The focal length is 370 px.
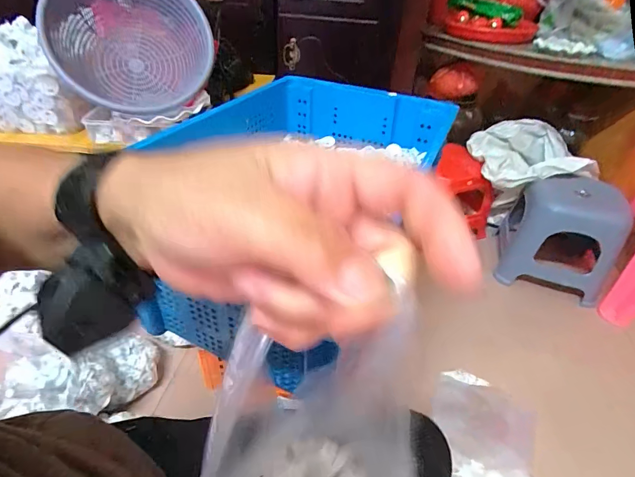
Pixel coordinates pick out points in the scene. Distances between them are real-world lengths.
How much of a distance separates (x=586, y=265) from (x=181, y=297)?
116.3cm

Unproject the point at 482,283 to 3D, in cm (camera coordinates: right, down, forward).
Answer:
(55.9, 15.2, 127.2)

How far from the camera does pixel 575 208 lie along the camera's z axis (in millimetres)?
1089

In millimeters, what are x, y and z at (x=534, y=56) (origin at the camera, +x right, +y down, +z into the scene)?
(719, -601, 1250)

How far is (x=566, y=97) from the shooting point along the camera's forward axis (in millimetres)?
1496

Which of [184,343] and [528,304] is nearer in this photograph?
[184,343]

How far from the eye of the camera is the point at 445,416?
0.81 metres

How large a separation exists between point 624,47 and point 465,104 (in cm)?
48.6

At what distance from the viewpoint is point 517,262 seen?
1206mm

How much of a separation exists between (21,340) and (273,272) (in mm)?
1002

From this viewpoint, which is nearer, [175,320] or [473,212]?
[175,320]

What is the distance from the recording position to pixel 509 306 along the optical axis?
1.24 metres

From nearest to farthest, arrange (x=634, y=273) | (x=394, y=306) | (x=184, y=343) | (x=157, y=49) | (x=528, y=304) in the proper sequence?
(x=394, y=306)
(x=157, y=49)
(x=184, y=343)
(x=634, y=273)
(x=528, y=304)

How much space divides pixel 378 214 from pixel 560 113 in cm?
177.6

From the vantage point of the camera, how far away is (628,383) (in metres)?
1.05

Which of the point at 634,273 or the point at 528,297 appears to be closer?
the point at 634,273

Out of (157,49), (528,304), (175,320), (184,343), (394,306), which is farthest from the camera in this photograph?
(528,304)

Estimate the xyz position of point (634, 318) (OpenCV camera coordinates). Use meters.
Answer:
(0.921, 0.231, 1.096)

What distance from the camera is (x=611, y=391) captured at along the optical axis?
106.2 cm

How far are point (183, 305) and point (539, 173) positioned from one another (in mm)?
1089

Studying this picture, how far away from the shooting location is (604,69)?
1195 millimetres

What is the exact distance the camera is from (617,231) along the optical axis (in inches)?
42.01

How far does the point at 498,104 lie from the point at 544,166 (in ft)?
1.92
